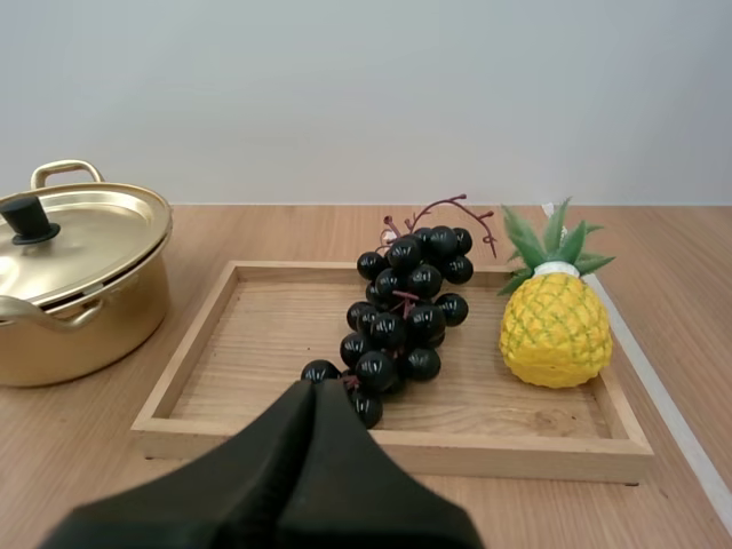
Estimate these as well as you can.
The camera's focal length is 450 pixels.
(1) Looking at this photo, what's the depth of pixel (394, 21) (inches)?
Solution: approximately 15.0 inches
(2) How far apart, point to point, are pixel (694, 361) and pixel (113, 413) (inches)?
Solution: approximately 14.5 inches
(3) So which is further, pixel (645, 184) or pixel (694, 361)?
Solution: pixel (645, 184)
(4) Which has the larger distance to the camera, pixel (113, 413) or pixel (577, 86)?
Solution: pixel (577, 86)
